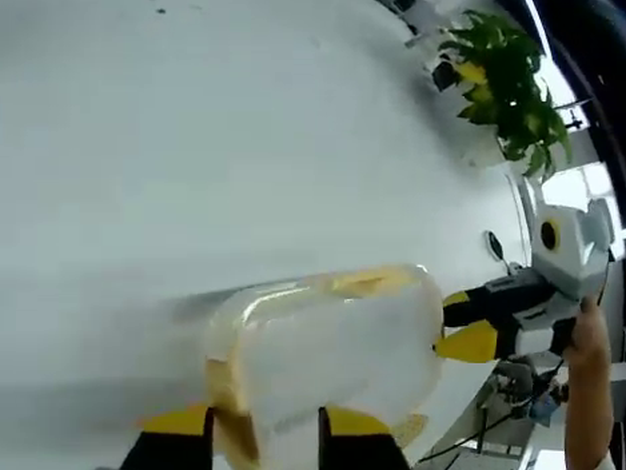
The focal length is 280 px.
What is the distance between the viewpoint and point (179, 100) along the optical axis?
19.1cm

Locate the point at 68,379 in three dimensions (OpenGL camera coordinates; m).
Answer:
(-0.137, -0.078, -0.099)

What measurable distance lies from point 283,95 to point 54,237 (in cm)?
23.9

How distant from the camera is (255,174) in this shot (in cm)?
21.7

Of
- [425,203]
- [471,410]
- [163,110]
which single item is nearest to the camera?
[163,110]

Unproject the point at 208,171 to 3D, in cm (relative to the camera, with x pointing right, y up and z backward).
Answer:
(-7.4, 4.8, -19.2)

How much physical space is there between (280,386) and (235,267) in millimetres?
88

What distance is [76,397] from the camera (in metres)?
0.098

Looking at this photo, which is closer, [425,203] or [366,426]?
[366,426]

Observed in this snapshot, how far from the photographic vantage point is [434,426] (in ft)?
1.011

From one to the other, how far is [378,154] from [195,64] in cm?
23.1

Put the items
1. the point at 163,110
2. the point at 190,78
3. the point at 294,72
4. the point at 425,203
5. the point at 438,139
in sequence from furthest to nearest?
the point at 438,139, the point at 425,203, the point at 294,72, the point at 190,78, the point at 163,110

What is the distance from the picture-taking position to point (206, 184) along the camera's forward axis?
188 mm

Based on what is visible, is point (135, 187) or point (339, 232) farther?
point (339, 232)

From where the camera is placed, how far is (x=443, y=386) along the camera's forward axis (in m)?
0.335

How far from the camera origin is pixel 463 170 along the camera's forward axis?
0.581m

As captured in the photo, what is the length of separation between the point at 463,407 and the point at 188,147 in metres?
0.547

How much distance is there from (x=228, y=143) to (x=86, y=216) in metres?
0.121

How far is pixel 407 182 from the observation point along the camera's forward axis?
36.9cm

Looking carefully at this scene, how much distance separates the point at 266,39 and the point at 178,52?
12.3cm

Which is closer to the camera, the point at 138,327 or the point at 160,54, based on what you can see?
the point at 138,327

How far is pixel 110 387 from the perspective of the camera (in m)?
0.114

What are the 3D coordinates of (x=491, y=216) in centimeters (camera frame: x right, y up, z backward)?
(50.6, 7.0, -67.7)
